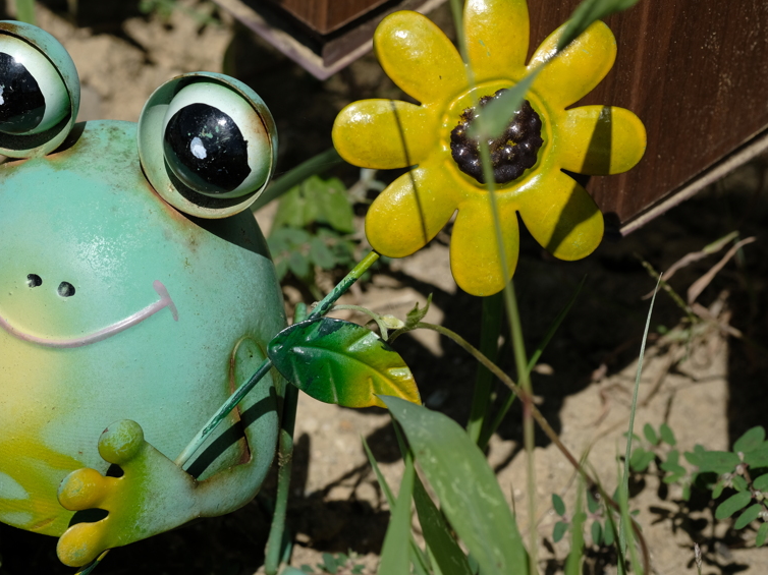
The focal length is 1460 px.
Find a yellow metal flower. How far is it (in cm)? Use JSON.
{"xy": [511, 153], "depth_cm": 45.6}
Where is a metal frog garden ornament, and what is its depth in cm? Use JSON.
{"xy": [88, 309], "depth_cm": 44.5}
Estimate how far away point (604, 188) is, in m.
0.521
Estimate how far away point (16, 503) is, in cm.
45.8
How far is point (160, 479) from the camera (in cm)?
45.0
